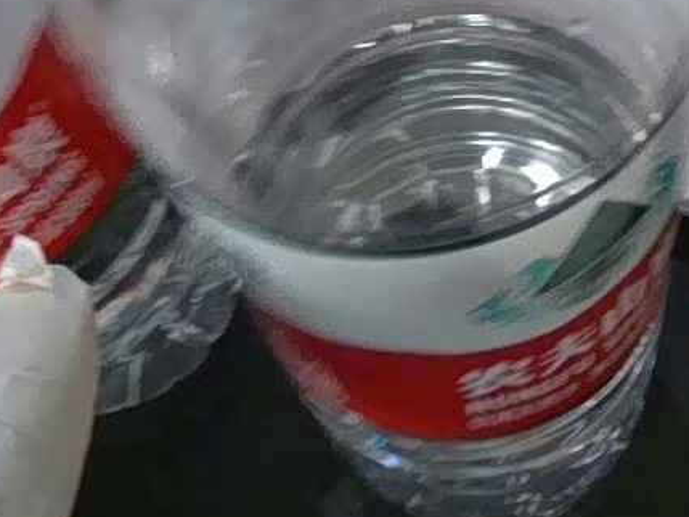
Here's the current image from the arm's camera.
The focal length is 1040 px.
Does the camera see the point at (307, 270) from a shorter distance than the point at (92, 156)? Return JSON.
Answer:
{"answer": true}
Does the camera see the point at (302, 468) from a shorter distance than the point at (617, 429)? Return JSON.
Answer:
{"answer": false}
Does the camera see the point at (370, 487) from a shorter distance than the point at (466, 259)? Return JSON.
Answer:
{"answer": false}
